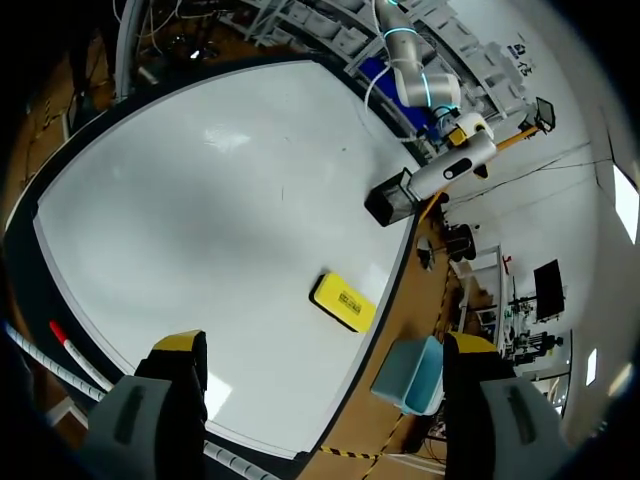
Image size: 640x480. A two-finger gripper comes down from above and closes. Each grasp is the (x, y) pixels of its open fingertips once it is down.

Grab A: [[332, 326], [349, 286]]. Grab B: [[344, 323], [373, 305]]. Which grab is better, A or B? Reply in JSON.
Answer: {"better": "A", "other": "finger_hits_object"}

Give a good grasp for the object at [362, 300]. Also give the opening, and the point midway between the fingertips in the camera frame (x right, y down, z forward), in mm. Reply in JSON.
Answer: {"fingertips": [[337, 333], [348, 281]], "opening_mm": 87, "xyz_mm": [28, 98, 321]}

